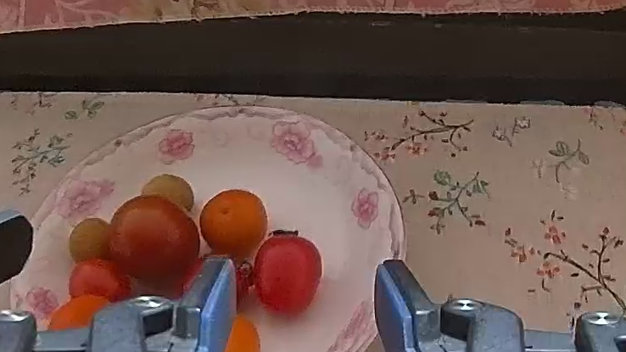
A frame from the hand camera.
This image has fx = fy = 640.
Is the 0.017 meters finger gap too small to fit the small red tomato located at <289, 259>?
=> yes
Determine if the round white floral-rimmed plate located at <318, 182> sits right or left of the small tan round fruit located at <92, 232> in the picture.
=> right
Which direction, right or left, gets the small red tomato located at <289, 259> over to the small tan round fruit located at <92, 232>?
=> left
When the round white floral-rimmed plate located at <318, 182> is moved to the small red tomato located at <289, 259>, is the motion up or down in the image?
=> down
